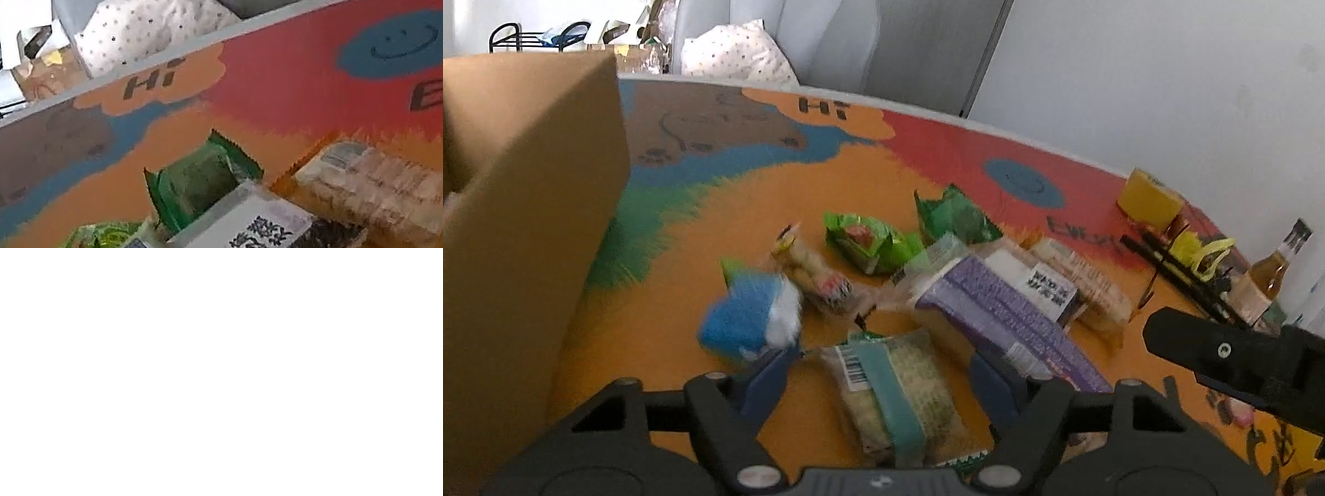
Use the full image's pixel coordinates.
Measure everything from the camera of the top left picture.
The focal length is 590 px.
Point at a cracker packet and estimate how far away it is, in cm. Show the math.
Position in the image: (392, 200)
Edge pixels: (375, 244), (406, 161)
Size in pixels = √((406 − 375)² + (244 − 161)²) = 89 px
Actual size ≈ 3.9 cm
Distance = focal length × actual size / size in pixels = 590 × 3.9 / 89 = 25.9 cm
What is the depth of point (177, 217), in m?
0.291
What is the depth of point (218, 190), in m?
0.295
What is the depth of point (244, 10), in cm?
103.9
